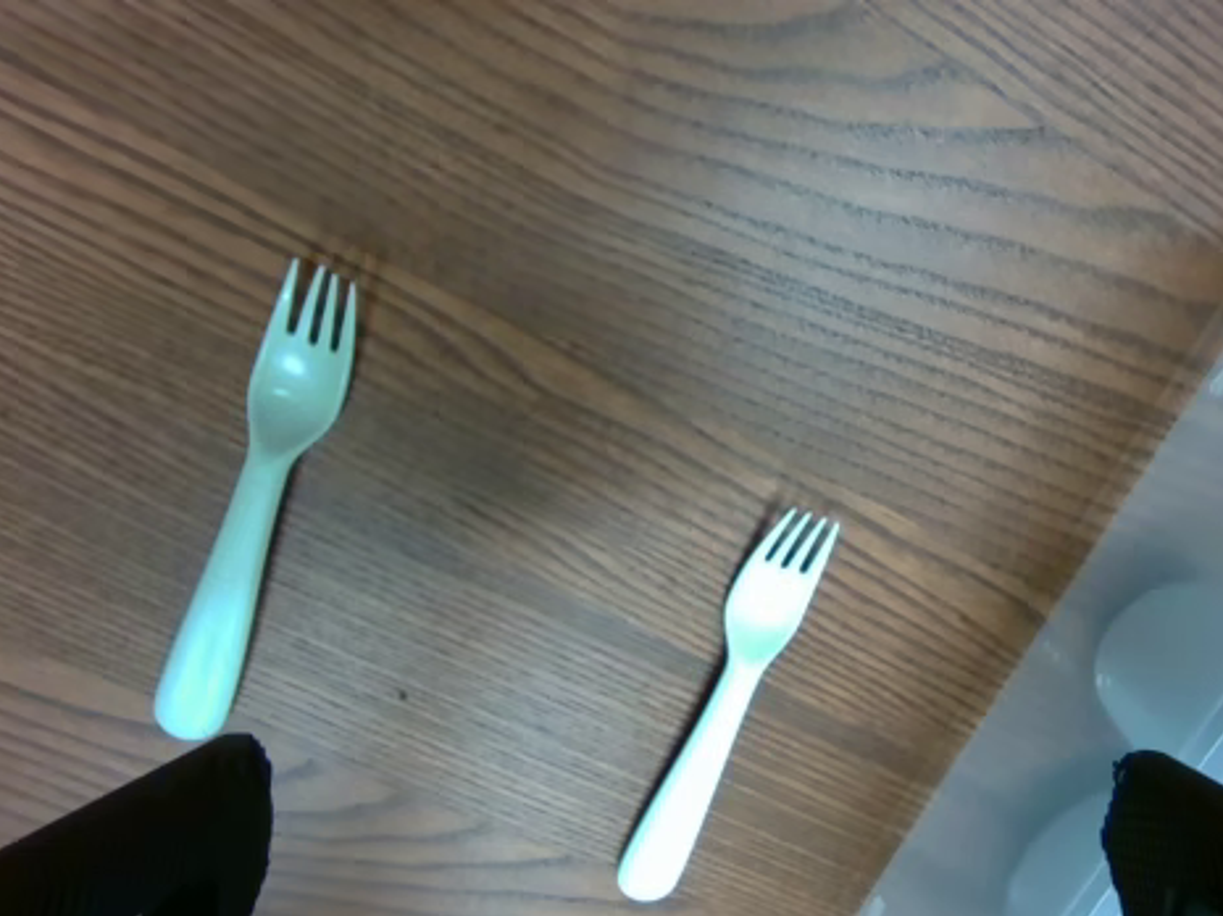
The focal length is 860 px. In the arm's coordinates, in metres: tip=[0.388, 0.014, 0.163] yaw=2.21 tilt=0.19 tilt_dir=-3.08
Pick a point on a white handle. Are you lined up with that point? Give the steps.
White handle: at (666, 838)
Going straight down, the gripper lands at: (632, 422)
Offset right in the picture ≈ 0.010 m
Offset up in the picture ≈ -0.149 m
Picture right, in the arm's axes = (cos(yaw), sin(yaw)) = (cos(2.21), sin(2.21)) = (-0.597, 0.803)
Picture up, in the arm's axes = (-sin(yaw), cos(yaw)) = (-0.803, -0.597)
Move = offset right × picture right + offset up × picture up = 0.010 × (-0.597, 0.803) + (-0.149) × (-0.803, -0.597) = (0.114, 0.097) m
Goal = tip + move = (0.388, 0.014) + (0.114, 0.097) = (0.502, 0.111) m
Length of the move = √(0.114² + 0.097²) = 0.150 m
Lined up (within 0.02 m)? 0.150 ≥ 0.02, so no
